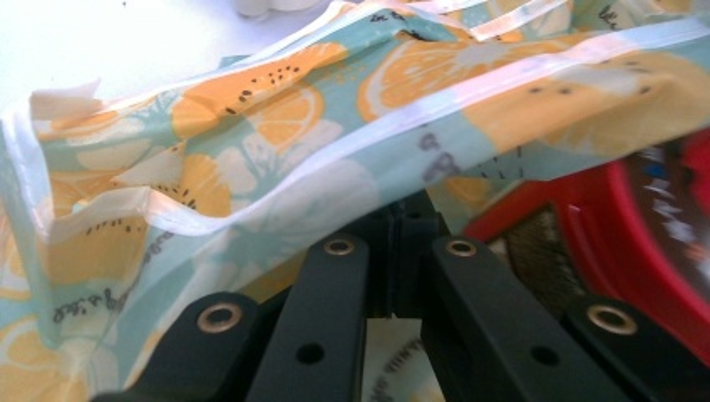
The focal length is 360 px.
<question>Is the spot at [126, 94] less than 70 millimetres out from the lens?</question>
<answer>nope</answer>
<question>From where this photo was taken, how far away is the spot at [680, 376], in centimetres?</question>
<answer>Roughly 4.9 centimetres.</answer>
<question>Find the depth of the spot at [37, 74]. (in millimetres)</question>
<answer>About 143 millimetres.</answer>
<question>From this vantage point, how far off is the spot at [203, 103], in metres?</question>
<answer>Close to 0.105 metres.</answer>
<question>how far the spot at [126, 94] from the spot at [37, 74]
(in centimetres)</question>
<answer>Approximately 3.4 centimetres.</answer>
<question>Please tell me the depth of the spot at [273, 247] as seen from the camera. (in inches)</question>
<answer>Roughly 3.1 inches.</answer>
